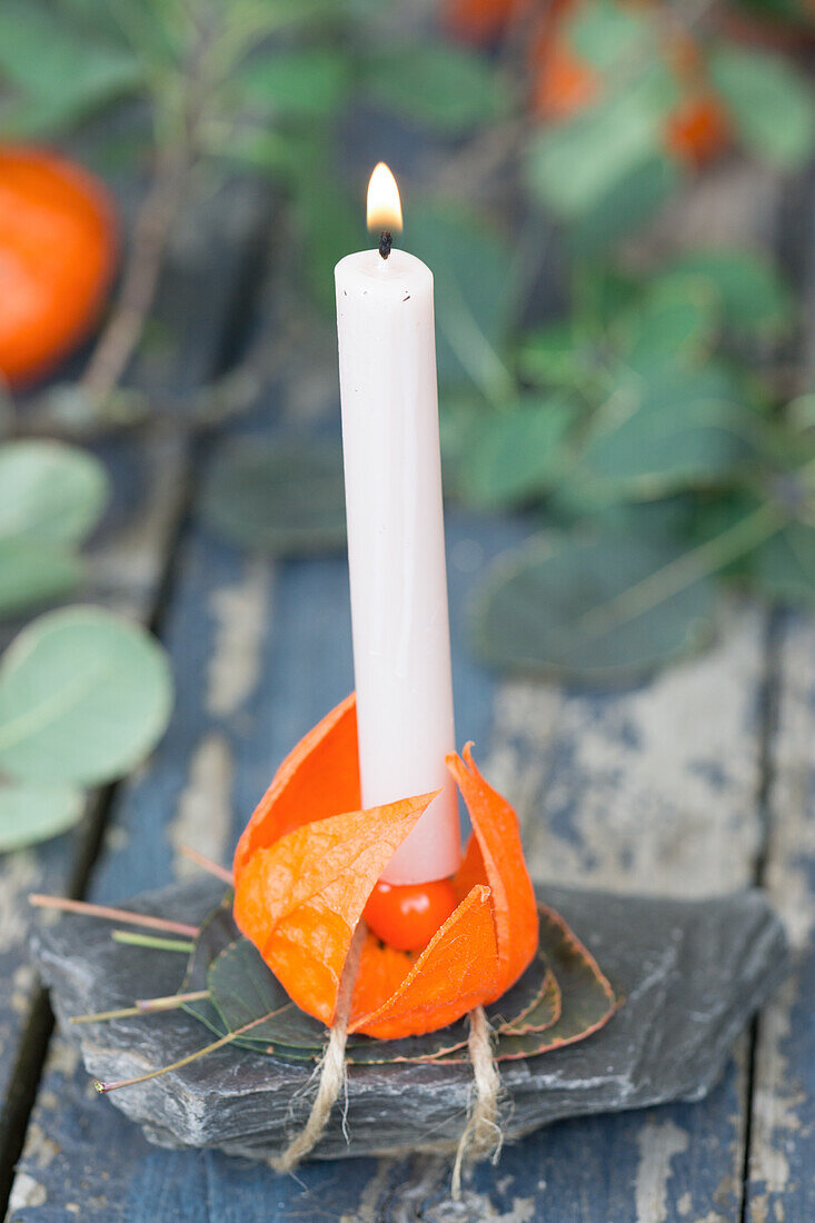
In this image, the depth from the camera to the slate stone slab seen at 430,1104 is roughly 36 centimetres.
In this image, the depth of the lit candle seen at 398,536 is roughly 33 centimetres.
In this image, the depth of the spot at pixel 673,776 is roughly 48 centimetres.
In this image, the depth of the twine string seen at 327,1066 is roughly 34 centimetres.
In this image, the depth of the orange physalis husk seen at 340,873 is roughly 34 centimetres.
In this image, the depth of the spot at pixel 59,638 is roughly 47 centimetres.
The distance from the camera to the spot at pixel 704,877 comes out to 45 centimetres.
